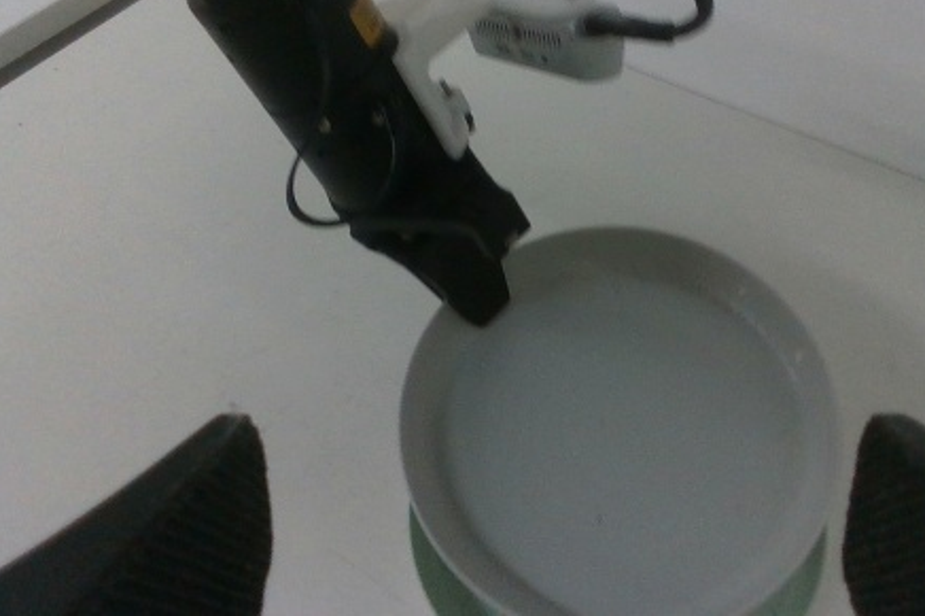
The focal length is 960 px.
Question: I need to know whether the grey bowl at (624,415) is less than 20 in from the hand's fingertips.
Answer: yes

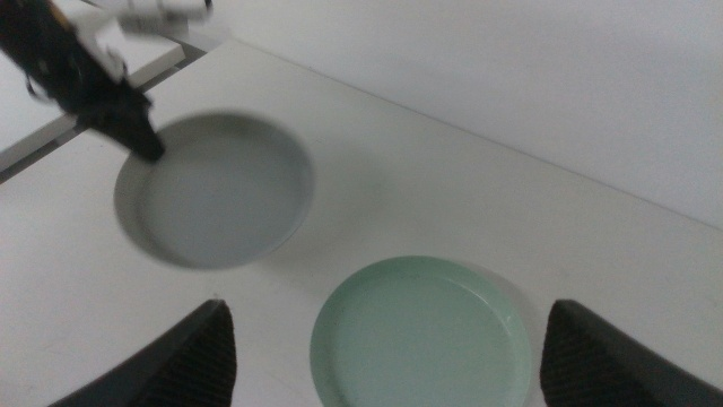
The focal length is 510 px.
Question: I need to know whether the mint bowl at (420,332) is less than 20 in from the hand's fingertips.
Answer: yes

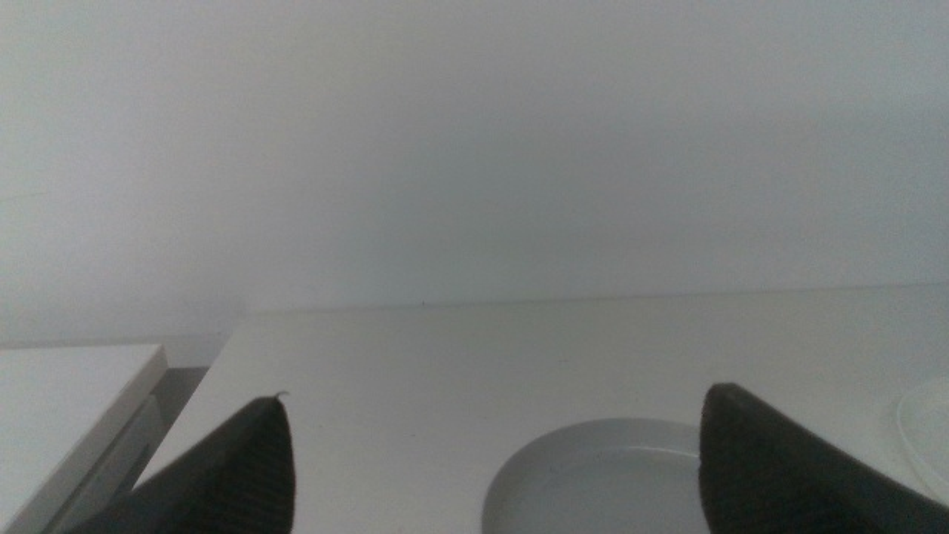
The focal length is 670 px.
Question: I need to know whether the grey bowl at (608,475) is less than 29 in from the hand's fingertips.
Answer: yes

